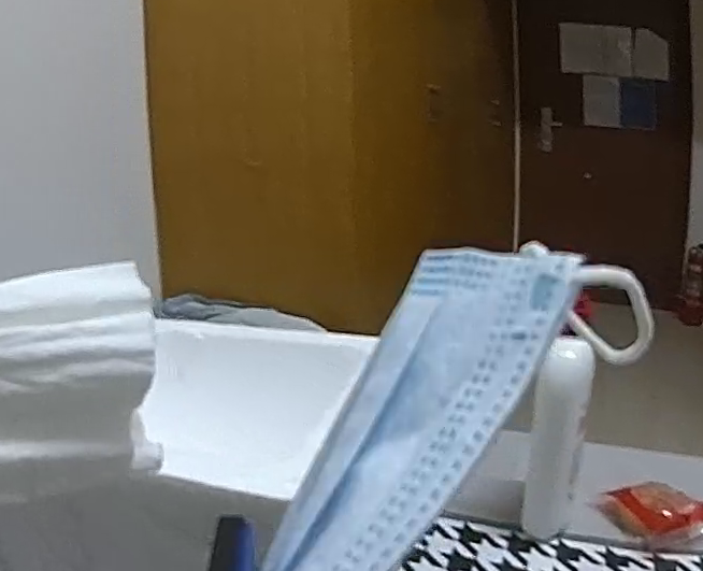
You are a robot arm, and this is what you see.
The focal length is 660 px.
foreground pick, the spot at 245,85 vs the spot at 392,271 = The spot at 245,85
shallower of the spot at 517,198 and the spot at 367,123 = The spot at 367,123
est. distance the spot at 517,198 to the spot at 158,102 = 2.70 m
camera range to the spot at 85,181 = 1.50 m
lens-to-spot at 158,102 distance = 1.68 m
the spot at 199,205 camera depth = 1.71 m
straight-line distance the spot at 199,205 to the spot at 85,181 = 0.32 m
